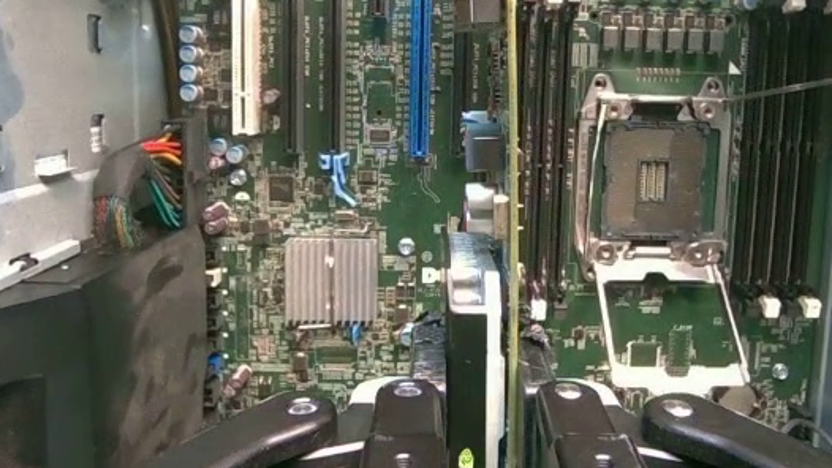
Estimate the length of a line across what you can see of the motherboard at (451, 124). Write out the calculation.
Real span ≈ 30.7 cm
Opposite edges: (209, 120), (831, 132)
Span in pixels = √((831 − 209)² + (132 − 120)²) = 622 px
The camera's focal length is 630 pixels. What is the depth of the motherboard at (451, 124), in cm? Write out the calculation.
Distance = focal length × real span ÷ span in pixels = 630 × 30.7 ÷ 622 = 31.1 cm
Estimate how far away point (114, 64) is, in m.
0.253
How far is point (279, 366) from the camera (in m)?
0.314
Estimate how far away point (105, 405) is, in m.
0.201
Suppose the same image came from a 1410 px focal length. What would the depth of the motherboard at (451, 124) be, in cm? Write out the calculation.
Distance = focal length × real span ÷ span in pixels = 1410 × 30.7 ÷ 622 = 69.6 cm
